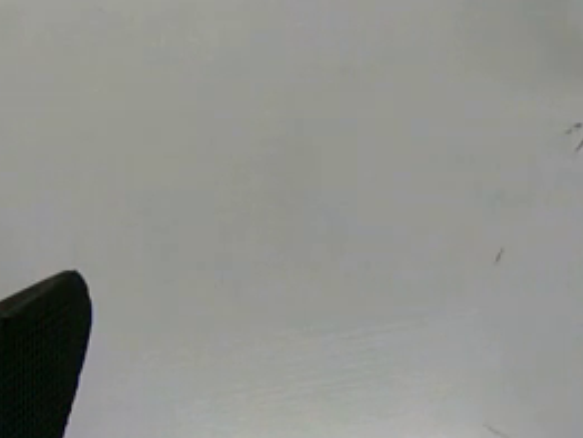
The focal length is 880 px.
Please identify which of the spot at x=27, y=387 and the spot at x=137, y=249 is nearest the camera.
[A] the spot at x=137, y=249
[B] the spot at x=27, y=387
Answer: B
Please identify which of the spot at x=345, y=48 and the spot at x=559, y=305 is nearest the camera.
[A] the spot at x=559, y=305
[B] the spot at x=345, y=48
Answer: A
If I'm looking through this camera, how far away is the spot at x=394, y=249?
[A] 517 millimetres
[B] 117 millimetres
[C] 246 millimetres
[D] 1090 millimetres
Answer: A
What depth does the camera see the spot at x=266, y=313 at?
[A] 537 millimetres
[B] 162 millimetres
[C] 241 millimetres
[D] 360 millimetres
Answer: A
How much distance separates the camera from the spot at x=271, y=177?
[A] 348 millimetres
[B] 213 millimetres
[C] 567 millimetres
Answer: C
